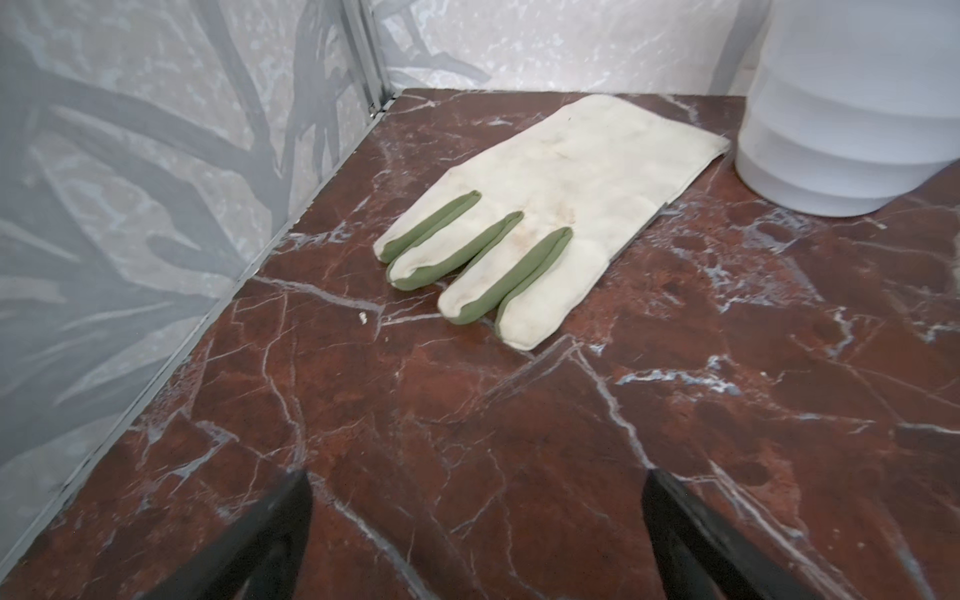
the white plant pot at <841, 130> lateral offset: 19.3 cm to the right
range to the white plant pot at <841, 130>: 17.6 cm
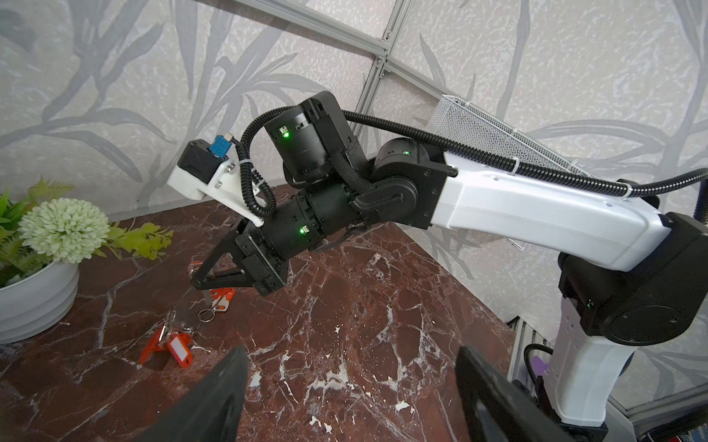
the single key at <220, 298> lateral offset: 22.4 cm to the left
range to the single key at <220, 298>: 42.9 cm
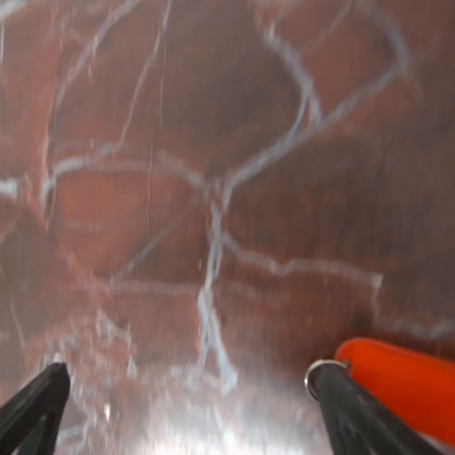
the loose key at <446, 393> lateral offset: 7.5 cm to the right
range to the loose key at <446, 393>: 7.4 cm
